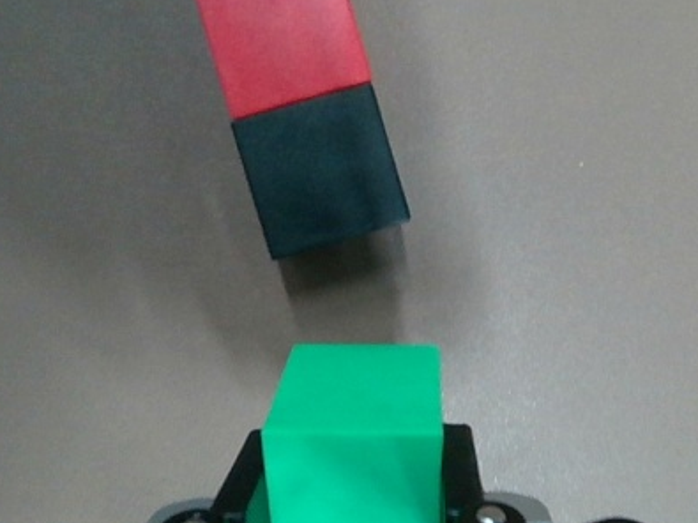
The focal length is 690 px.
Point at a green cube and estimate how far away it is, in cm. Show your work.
Pixel: (354, 426)
Endpoints: (264, 458), (440, 458)
Size in the image = 440 − 264 = 176 px
Actual size ≈ 3.4 cm
Distance = focal length × actual size / size in the image = 690 × 3.4 / 176 = 13.3 cm
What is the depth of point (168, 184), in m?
0.193
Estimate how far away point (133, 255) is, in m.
0.194
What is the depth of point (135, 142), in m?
0.192
